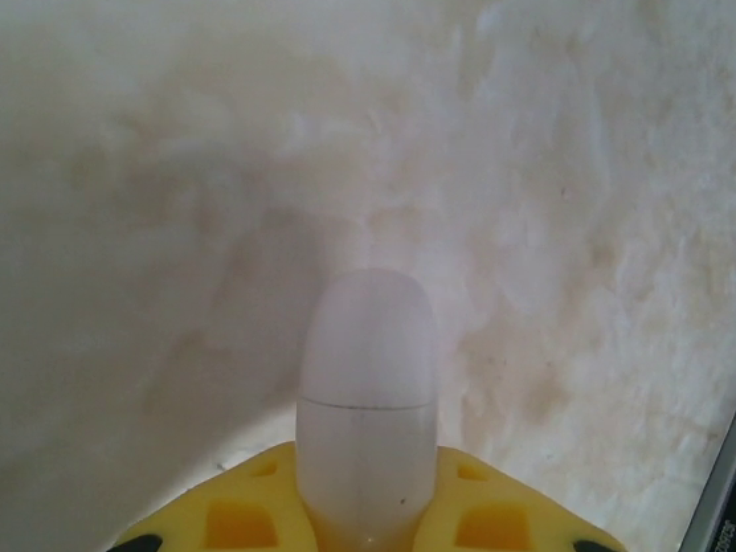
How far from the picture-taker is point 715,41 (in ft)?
1.027

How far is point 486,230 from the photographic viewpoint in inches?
6.63

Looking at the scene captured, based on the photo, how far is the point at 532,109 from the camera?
0.614 feet

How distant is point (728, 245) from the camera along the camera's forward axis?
0.325m

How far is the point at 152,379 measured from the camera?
0.100 m

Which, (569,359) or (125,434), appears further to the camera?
(569,359)

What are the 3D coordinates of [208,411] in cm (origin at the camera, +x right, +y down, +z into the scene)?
(-3.3, 2.8, 10.7)

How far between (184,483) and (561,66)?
191 mm

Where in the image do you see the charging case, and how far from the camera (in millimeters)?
(367, 408), 67 millimeters

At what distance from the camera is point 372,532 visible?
0.219 feet

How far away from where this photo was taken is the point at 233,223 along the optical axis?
0.112 meters

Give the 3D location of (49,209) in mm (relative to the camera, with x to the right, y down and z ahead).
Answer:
(-56, -12, 90)

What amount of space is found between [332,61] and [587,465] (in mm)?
181

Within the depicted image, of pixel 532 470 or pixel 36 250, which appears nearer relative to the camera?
pixel 36 250

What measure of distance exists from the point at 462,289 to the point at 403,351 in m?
0.093

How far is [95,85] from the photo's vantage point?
0.095 metres

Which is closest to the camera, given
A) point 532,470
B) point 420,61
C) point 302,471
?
point 302,471

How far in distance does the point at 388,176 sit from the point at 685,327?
221 millimetres
